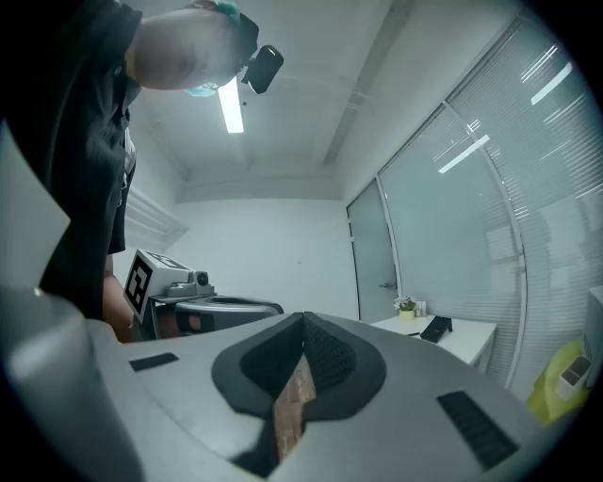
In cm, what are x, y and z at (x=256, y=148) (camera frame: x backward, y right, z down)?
(-231.2, -84.9, -170.0)

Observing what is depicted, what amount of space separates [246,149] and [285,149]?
2.413 ft

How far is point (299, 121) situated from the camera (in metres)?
1.926

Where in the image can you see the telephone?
(435, 329)

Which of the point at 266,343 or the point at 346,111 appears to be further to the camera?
the point at 346,111

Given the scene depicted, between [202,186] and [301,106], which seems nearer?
[301,106]

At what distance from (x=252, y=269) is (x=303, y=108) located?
2604 millimetres

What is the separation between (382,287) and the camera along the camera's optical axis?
1552mm

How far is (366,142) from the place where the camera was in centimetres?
168.9

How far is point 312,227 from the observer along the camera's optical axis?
2342 millimetres

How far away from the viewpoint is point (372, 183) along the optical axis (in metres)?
1.687

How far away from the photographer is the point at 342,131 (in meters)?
2.110

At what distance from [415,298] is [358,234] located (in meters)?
1.245

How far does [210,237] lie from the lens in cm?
209.4

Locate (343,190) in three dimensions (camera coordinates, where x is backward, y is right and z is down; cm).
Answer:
(-251.7, 76.1, -91.5)

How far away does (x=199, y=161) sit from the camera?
2.254m

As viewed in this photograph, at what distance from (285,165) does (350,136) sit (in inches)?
51.65

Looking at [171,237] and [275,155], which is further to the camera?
[275,155]
